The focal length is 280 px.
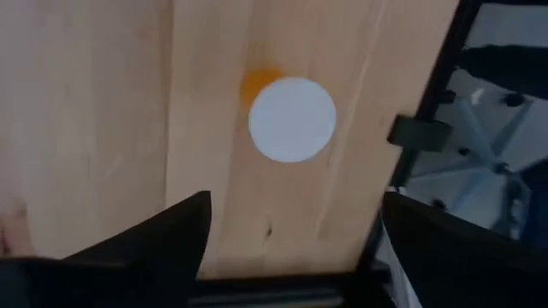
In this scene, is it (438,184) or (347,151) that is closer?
(347,151)

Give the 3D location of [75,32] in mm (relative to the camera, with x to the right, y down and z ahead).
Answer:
(-116, -72, 159)

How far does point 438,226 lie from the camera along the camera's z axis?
7.5cm

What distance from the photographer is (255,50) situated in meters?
0.19

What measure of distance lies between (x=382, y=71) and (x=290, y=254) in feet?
0.62

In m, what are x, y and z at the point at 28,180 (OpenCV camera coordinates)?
(-0.169, 0.017, 0.188)

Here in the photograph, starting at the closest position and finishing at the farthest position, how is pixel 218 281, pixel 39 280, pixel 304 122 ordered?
pixel 39 280
pixel 304 122
pixel 218 281

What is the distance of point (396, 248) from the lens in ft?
0.32

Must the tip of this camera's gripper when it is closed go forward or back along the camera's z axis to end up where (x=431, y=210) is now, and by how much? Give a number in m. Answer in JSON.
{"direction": "back", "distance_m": 0.024}

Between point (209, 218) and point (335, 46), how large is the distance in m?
0.15

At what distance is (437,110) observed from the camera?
0.788 ft

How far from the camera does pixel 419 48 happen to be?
0.21 m

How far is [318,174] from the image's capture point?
0.798 feet

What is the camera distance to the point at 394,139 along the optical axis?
0.24 meters

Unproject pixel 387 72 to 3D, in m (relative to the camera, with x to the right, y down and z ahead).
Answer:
(0.087, -0.066, 0.216)

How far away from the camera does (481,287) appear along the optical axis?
0.06 meters

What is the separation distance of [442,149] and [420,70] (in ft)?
0.27

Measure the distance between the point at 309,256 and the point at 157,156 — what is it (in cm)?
17.9

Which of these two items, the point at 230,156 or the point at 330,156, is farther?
the point at 330,156

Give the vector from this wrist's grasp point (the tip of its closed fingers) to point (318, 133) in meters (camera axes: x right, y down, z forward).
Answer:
(0.014, -0.032, 0.045)

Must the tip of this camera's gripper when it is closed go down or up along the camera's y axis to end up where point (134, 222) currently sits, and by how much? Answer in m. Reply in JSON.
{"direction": "down", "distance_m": 0.034}

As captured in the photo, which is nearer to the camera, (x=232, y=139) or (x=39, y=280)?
(x=39, y=280)

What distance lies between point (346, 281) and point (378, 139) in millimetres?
164

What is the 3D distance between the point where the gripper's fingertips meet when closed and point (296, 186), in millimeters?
134

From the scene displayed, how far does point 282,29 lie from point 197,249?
15.1cm

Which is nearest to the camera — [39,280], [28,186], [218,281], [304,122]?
[39,280]

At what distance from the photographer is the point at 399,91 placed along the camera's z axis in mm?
226
